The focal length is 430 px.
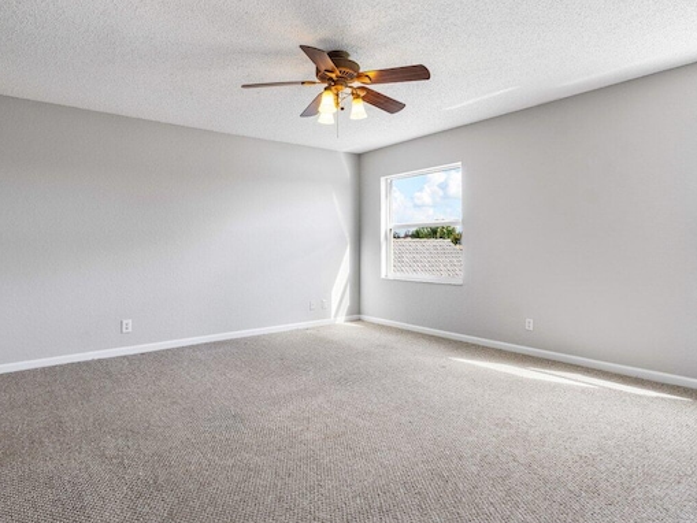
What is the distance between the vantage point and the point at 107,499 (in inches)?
69.9

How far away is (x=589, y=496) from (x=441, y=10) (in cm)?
252

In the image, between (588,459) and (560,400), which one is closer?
(588,459)

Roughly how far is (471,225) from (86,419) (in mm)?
3890

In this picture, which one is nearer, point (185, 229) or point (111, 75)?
point (111, 75)

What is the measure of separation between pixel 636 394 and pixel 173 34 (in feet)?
13.0

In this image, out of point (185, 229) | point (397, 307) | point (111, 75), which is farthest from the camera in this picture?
point (397, 307)

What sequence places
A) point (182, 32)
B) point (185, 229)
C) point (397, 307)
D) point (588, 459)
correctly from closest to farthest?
point (588, 459)
point (182, 32)
point (185, 229)
point (397, 307)

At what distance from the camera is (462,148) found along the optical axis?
15.7ft

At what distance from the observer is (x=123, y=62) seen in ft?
9.85

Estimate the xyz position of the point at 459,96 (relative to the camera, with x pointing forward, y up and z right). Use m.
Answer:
(3.82, 1.46, 0.97)

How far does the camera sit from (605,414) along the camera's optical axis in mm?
2787

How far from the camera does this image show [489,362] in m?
3.99

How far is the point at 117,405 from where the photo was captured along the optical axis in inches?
112

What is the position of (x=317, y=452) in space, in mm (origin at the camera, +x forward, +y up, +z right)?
(2219, -981, -165)

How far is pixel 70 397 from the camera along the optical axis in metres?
2.97

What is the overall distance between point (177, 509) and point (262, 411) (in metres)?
1.07

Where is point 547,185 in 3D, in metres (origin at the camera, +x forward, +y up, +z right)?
(4.09, 0.71, 1.85)

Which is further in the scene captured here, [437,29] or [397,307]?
[397,307]

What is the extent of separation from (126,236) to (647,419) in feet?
14.6

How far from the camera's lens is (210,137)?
4735 mm

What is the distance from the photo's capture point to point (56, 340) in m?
3.83

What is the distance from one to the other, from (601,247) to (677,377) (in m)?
1.11
